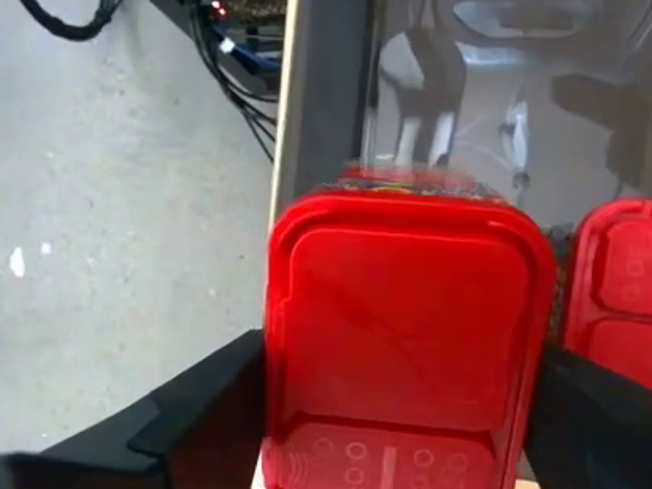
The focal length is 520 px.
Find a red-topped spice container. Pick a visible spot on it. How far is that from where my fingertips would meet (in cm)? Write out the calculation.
Where the fingertips would meet: pixel (389, 360), depth ≈ 11.0 cm
Red-topped spice container: pixel (394, 361), depth ≈ 8.8 cm
Ahead = object depth − fingertip depth = 8.8 − 11.0 = -2.2 cm
Right of the fingertips ≈ -0.1 cm
Down from the fingertips ≈ -0.4 cm
Total distance = √(ahead² + right² + down²) = √((-2.2)² + (-0.1)² + (-0.4)²) = 2.2 cm
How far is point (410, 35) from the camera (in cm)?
20.5
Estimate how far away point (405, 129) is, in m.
0.206
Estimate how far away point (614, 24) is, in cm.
19.3
